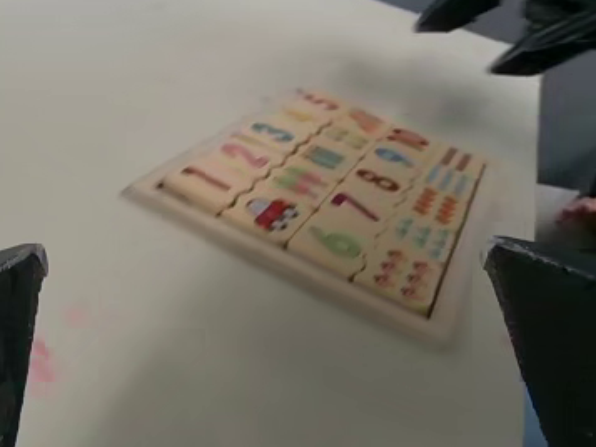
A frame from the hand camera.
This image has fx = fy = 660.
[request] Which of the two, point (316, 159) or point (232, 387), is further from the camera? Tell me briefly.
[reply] Point (316, 159) is more distant.
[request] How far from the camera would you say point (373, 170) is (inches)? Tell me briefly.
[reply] Roughly 13.4 inches from the viewpoint.
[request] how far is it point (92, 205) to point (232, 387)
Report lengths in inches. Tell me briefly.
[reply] Roughly 3.7 inches in a straight line.
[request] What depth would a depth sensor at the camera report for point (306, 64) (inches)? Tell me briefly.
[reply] Depth: 18.8 inches.
